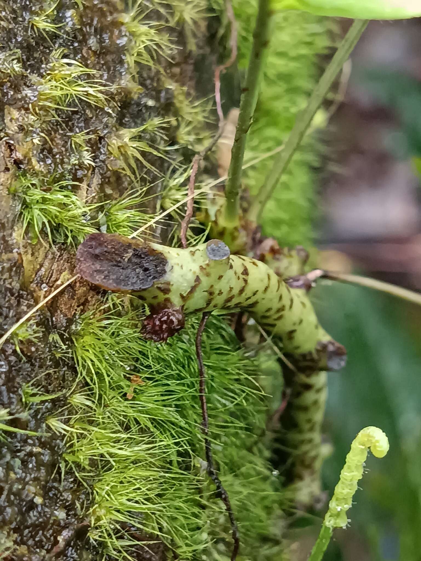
**How wide should I open the fingers to get around the curled young frond (cm)?**
about 0.3 centimetres

**Could you tell me the width of the speckled stem located at <209, 289> (cm)?**
about 0.9 centimetres

**I'm curious how wide the green fern stem located at <305, 119> is. Report lengths in cm.**
about 0.2 centimetres

**So which is further, the curled young frond or the green fern stem located at <305, 119>?**
the green fern stem

**From where this photo was taken, how far away is the thin brown root located at <191, 187> (cm)?**
about 10.7 centimetres

**Can you tell how far the speckled stem located at <209, 289> is from the camera (cm)?**
about 9.2 centimetres

